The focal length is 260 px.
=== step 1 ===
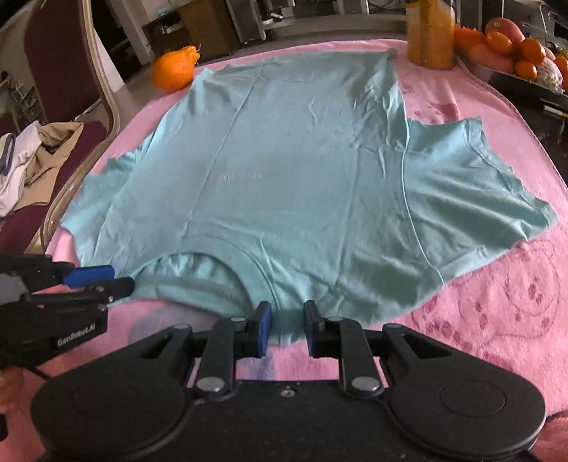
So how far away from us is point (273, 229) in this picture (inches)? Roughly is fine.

approx. 8 in

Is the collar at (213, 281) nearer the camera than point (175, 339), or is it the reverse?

point (175, 339)

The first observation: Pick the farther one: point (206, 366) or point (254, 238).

point (254, 238)

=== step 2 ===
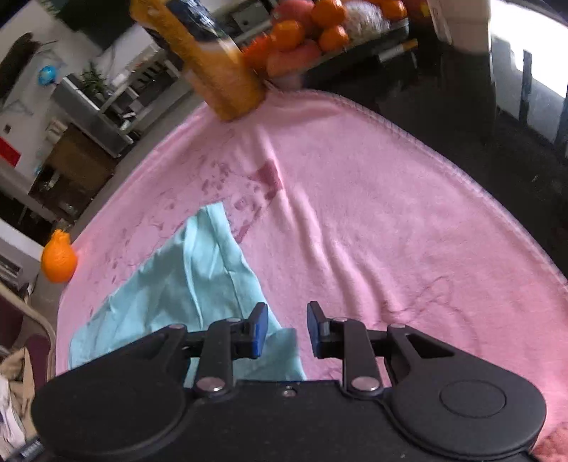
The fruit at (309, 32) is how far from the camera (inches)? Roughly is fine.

approx. 10 in

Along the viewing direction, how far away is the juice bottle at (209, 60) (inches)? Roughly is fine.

approx. 10 in

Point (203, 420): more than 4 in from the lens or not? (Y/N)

N

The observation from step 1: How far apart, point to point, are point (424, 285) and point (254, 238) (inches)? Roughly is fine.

approx. 5 in

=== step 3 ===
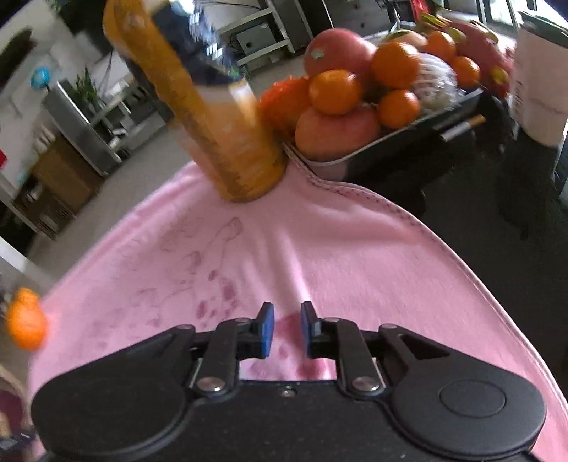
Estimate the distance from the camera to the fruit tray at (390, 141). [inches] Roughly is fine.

approx. 8 in

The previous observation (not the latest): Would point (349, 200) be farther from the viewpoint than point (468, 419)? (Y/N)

Y

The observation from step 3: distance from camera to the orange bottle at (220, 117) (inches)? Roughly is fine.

approx. 8 in

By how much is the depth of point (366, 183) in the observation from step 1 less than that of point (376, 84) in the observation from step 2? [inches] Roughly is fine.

2 in

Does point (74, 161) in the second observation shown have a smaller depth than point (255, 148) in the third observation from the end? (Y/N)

N

